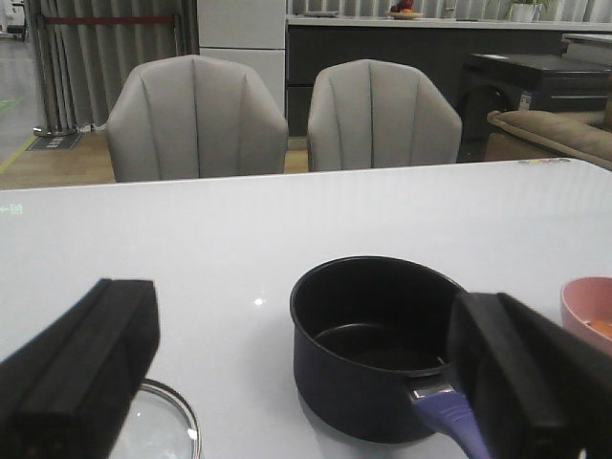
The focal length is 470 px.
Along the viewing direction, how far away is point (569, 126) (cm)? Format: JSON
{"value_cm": 163.9}

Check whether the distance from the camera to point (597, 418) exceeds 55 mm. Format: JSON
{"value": true}

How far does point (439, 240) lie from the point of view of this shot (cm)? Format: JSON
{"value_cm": 72.3}

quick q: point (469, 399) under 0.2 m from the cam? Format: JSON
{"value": true}

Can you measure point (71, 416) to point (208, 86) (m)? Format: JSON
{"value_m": 1.356}

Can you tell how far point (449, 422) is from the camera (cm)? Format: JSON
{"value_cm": 29.7}

